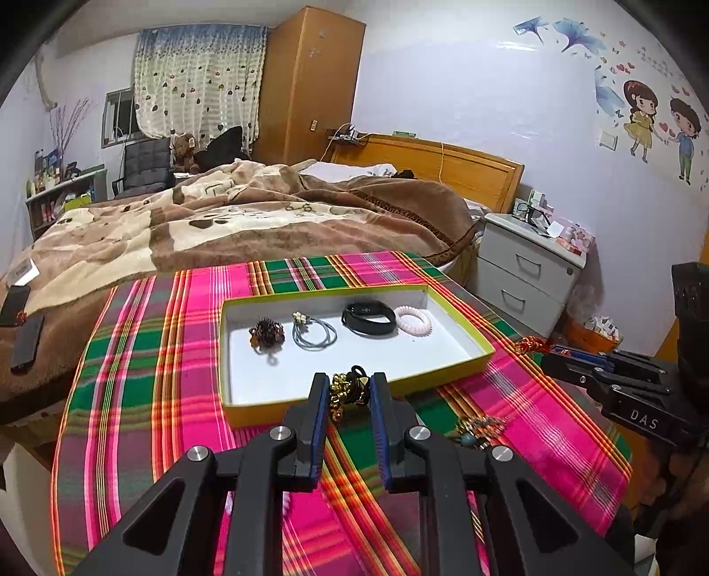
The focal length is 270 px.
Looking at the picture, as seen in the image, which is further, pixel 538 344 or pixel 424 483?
pixel 538 344

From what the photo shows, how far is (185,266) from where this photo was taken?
0.525m

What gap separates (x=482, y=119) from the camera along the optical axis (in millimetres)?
1094

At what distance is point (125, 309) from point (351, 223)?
0.732 metres

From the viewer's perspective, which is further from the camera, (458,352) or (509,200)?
(509,200)

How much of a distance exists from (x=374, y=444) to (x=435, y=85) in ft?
6.183

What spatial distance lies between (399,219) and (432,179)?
0.673 metres

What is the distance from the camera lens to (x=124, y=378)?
20.2cm

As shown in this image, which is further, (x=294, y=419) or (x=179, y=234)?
(x=179, y=234)

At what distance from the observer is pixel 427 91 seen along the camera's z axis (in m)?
1.270

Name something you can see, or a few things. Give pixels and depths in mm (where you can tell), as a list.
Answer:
- white spiral tie (413, 319)
- black band (369, 318)
- yellow tray (443, 377): 259 mm
- grey hair tie (313, 330)

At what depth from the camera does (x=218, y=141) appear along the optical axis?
190.9 cm

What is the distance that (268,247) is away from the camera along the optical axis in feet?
2.155

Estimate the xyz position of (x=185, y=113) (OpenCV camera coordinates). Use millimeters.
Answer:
(-1474, -1749, 1606)

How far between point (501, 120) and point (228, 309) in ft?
5.060

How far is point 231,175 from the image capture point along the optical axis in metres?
1.185

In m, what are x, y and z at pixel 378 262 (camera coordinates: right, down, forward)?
(0.052, -0.090, 0.512)

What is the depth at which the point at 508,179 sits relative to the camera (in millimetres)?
1041
